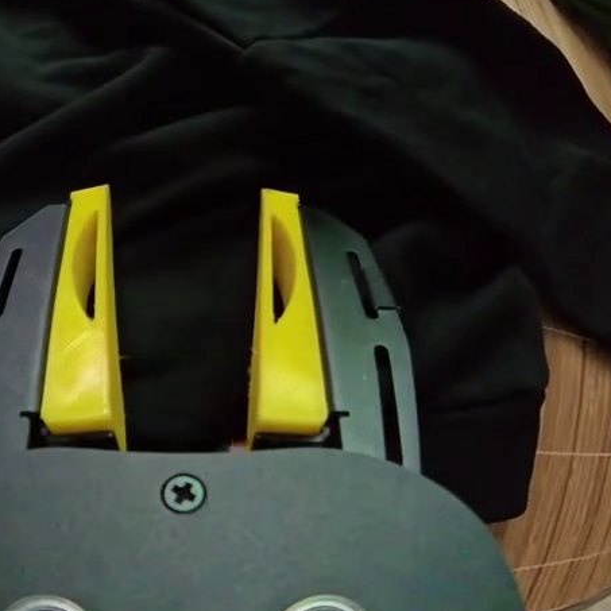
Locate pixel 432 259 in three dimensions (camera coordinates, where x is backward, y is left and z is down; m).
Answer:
(-0.181, -0.061, -0.019)

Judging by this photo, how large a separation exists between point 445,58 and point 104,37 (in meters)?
0.22

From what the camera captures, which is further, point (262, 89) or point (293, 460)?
point (262, 89)

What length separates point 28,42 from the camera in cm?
15.4

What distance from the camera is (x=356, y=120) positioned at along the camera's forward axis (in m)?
0.17

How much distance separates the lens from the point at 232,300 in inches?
6.07

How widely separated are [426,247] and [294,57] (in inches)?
4.58

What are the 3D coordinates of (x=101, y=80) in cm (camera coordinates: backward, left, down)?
(-15.8, 10.7, -12.2)

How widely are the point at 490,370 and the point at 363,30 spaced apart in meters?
0.21

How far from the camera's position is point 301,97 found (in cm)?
16.8

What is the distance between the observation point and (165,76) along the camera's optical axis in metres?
0.16

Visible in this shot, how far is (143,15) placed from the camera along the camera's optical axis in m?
0.16

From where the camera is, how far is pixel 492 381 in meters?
0.18

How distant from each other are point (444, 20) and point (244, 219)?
201 mm

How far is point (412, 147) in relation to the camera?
0.18m

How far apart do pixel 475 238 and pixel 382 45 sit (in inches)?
4.89

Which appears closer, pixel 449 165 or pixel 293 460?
pixel 293 460

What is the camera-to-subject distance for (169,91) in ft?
0.53

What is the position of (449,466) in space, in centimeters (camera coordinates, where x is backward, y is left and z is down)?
(-17.0, -6.9, 7.5)

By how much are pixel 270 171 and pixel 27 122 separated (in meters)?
0.14
